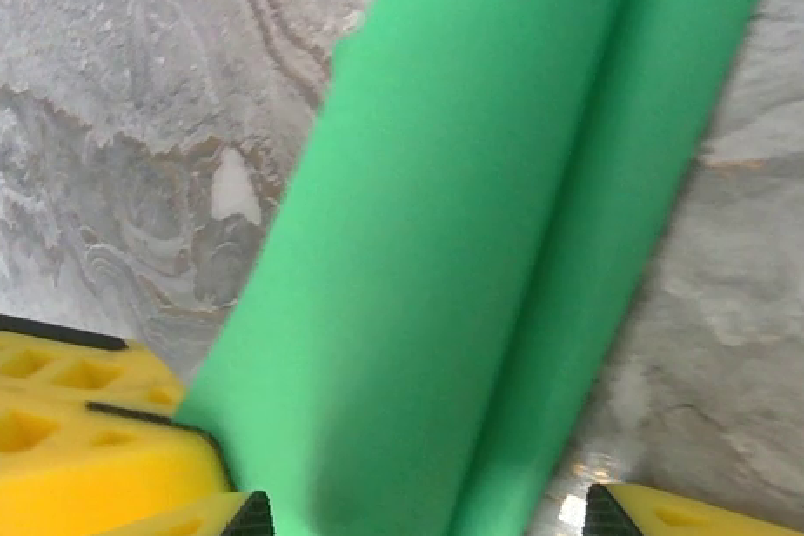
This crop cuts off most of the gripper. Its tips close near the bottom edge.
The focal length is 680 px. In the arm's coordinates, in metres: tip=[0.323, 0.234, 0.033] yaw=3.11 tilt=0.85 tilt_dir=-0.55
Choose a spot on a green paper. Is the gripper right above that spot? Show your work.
Green paper: at (343, 385)
Where the gripper would land: (471, 501)
Offset right in the image ≈ -0.007 m
Offset up in the image ≈ 0.020 m
Image right, in the arm's axes = (cos(yaw), sin(yaw)) = (cos(3.11), sin(3.11)) = (-1.000, 0.032)
Image up, in the arm's axes = (-sin(yaw), cos(yaw)) = (-0.032, -1.000)
Move = offset right * image right + offset up * image up = -0.007 * (-1.000, 0.032) + 0.020 * (-0.032, -1.000) = (0.006, -0.020) m
Target = tip + move = (0.323, 0.234) + (0.006, -0.020) = (0.329, 0.214) m
Distance to move = sqrt(0.006^2 + (-0.020)^2) = 0.021 m
Lined up (within 0.02 m)? 0.021 >= 0.02, so no
